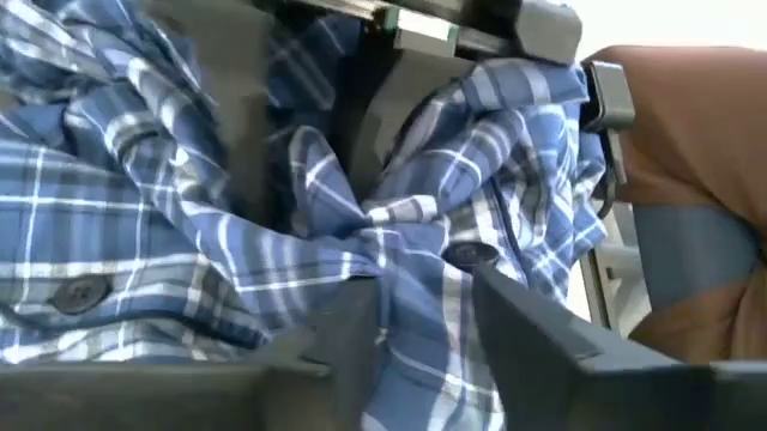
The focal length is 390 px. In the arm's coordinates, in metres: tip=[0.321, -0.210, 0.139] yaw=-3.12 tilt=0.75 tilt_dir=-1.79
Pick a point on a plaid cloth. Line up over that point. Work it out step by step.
Plaid cloth: pixel (361, 228)
Where the gripper would land: (422, 287)
Gap right in the picture ≈ -0.019 m
Gap up in the picture ≈ 0.016 m
Picture right, in the arm's axes = (cos(yaw), sin(yaw)) = (cos(-3.12), sin(-3.12)) = (-1.000, -0.022)
Picture up, in the arm's axes = (-sin(yaw), cos(yaw)) = (0.022, -1.000)
Move = gap right × picture right + gap up × picture up = -0.019 × (-1.000, -0.022) + 0.016 × (0.022, -1.000) = (0.019, -0.016) m
New position = tip + move = (0.321, -0.210) + (0.019, -0.016) = (0.340, -0.226) m
Length of the move = √(0.019² + (-0.016)²) = 0.025 m
Lined up already (within 0.02 m)? 0.025 ≥ 0.02, so no
